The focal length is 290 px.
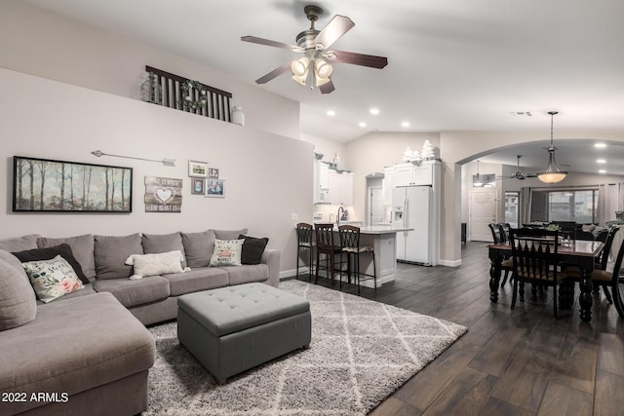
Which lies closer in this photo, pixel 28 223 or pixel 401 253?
pixel 28 223

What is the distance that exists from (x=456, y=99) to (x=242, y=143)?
3316mm

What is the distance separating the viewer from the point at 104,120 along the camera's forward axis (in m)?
3.34

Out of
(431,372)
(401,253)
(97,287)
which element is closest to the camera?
(431,372)

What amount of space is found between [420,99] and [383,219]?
3.87 metres

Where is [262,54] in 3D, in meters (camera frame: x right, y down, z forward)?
(-0.63, -1.99, 3.79)

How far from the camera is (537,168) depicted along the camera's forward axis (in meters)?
11.3

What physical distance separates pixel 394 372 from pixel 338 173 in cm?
602

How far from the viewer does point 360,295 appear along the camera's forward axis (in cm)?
412

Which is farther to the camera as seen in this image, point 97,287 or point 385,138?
point 385,138

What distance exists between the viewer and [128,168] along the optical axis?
3502 millimetres

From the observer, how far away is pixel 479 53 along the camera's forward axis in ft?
9.89

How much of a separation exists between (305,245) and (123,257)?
9.23 feet

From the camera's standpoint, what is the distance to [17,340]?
1563 millimetres

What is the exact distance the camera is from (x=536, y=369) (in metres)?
2.22

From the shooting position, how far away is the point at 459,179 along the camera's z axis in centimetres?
664

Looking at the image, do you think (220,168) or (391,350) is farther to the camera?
(220,168)

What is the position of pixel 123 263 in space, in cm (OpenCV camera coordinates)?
(-200, 59, 312)

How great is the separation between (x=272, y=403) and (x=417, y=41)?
3.36 meters

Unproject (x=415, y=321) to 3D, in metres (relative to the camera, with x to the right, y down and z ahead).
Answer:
(1.11, 1.21, 3.14)

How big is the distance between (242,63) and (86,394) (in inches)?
157

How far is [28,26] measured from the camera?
3.09 m

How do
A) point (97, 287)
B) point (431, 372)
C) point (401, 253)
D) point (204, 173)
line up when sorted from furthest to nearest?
point (401, 253)
point (204, 173)
point (97, 287)
point (431, 372)
